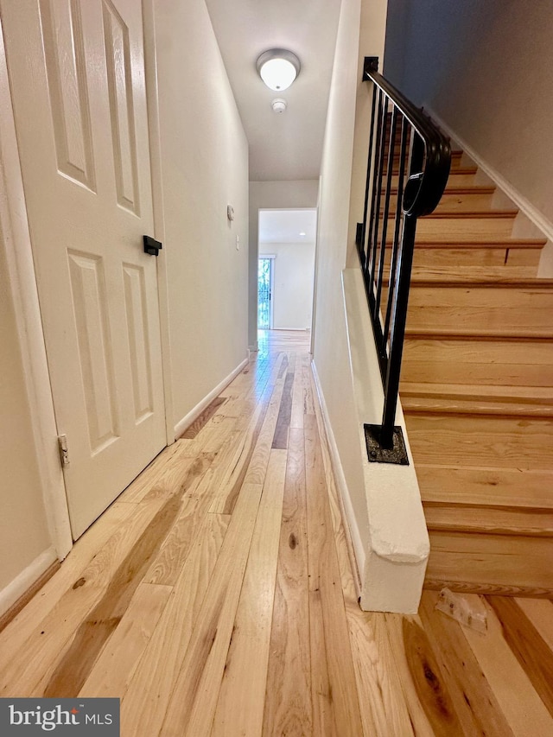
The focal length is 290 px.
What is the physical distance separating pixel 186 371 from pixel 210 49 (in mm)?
2194

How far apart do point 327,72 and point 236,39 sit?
0.75 metres

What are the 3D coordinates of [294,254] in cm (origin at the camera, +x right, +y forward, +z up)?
(50, 807, 320)

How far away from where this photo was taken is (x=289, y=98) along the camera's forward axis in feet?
8.73

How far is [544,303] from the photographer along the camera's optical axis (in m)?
1.12

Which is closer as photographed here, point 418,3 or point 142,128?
point 142,128

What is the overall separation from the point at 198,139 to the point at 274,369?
2.22m

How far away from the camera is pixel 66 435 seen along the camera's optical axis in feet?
2.77

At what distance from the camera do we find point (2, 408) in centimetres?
67

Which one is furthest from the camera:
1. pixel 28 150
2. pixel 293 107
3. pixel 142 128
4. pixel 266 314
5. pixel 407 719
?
pixel 266 314

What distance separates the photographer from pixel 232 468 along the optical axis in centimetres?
131

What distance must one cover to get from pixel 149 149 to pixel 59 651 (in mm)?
1675

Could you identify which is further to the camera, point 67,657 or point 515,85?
point 515,85

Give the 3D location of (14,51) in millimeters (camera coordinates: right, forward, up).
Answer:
(-609, 667, 736)

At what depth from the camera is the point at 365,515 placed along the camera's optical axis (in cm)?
75

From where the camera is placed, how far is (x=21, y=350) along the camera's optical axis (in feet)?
2.31

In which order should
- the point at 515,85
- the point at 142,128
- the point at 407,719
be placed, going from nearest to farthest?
the point at 407,719, the point at 142,128, the point at 515,85

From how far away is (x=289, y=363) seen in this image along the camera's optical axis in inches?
149

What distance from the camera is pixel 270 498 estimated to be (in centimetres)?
111

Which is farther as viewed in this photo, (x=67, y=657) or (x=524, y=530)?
(x=524, y=530)

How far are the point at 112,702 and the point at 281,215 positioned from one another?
6163 mm

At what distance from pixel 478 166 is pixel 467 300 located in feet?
4.22

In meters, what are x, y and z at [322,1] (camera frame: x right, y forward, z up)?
(0.29, 1.80, 2.30)
